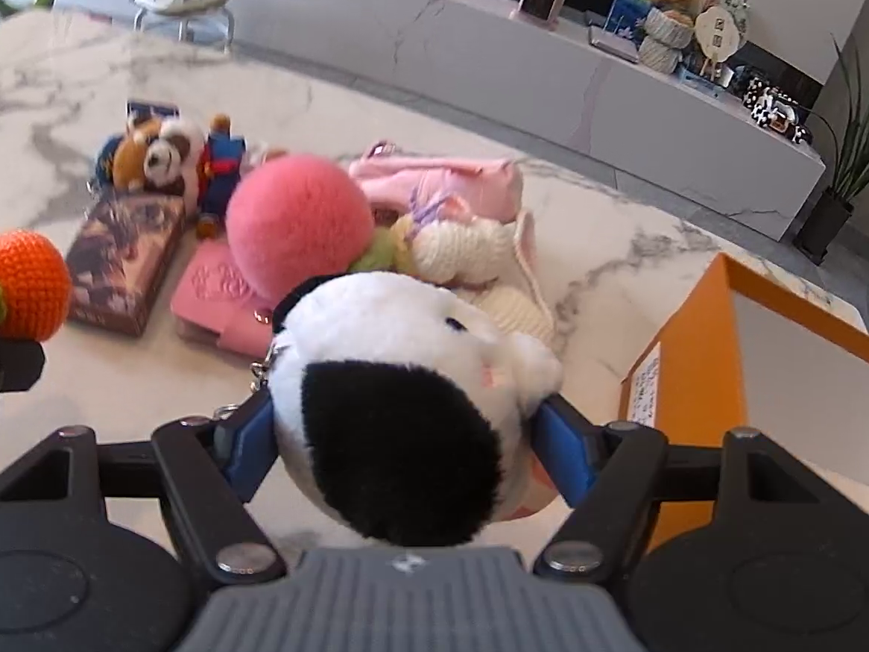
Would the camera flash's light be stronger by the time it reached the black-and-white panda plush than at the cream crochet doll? Yes
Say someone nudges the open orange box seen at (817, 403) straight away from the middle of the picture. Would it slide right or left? Right
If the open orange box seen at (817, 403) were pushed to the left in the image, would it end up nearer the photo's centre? Yes
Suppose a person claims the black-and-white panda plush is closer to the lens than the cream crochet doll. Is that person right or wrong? Right
